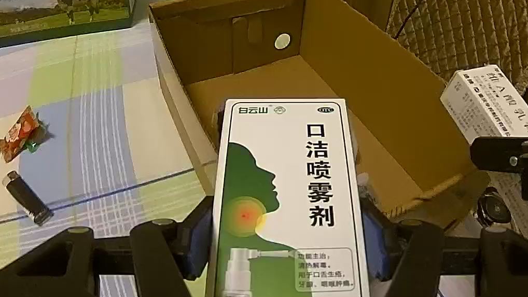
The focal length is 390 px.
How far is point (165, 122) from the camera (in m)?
0.453
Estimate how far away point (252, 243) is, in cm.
12.7
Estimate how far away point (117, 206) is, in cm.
36.3
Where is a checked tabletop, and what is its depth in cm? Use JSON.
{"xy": [101, 103], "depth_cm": 46.6}
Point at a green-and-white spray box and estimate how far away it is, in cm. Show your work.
Pixel: (291, 202)
Edge pixels: (213, 210), (360, 210)
Size in pixels = 360 − 213 = 147 px
True size ≈ 5.3 cm
Distance from the camera = focal length × true size ÷ size in pixels = 390 × 5.3 ÷ 147 = 14.1 cm
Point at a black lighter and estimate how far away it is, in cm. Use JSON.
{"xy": [27, 198], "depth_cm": 34.0}
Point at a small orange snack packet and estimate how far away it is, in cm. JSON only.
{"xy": [22, 131], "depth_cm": 38.4}
